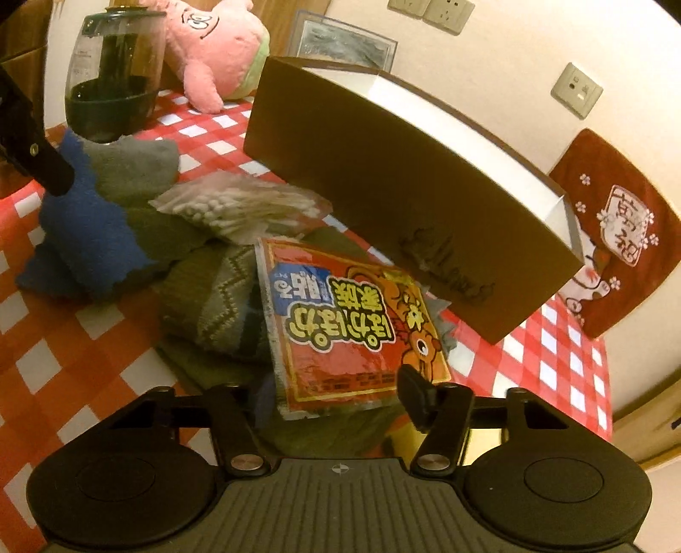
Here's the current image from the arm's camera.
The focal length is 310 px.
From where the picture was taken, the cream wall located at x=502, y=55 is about 42.6 cm away.
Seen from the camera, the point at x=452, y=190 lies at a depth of 22.3 cm.
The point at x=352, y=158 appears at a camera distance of 25.8 cm.
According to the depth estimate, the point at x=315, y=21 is 41.4 cm from the camera.
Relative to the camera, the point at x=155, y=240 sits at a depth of 17.1 cm.
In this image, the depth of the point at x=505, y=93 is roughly 46.9 cm.
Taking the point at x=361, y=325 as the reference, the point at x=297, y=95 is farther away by 6.6 cm.
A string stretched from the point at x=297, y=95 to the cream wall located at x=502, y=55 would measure 48.1 cm.
